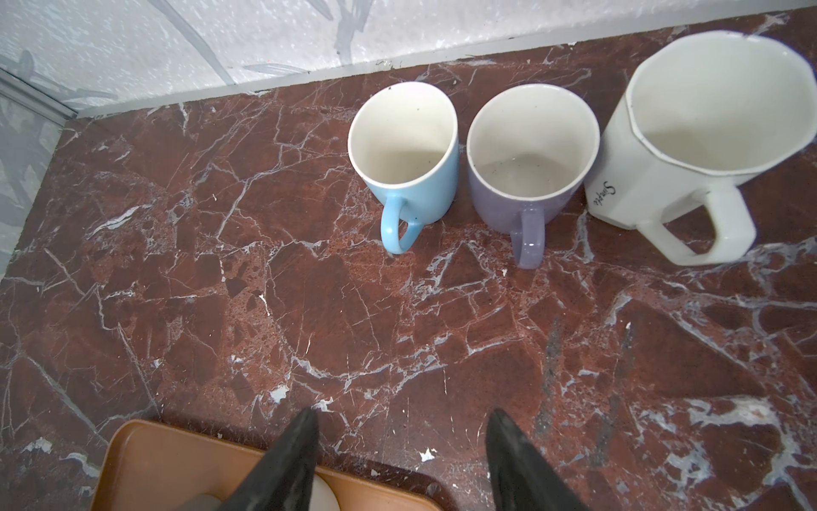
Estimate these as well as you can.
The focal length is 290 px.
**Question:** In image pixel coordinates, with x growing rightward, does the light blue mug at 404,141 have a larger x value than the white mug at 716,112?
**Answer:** no

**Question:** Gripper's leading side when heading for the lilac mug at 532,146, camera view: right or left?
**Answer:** right

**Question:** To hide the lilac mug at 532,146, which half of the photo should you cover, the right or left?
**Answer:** right

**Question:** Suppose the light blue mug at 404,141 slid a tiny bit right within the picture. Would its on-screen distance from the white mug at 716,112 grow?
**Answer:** no

